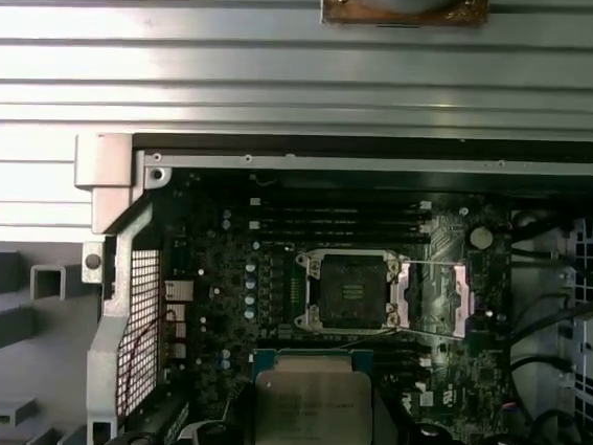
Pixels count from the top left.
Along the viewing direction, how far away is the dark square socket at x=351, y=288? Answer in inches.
14.6 in.

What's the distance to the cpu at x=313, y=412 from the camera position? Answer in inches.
5.8 in.

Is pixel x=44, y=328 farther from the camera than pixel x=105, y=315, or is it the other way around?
Pixel x=44, y=328.

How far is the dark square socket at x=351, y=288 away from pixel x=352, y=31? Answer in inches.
9.7 in.

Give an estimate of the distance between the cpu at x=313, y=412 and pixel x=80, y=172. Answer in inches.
7.0 in.

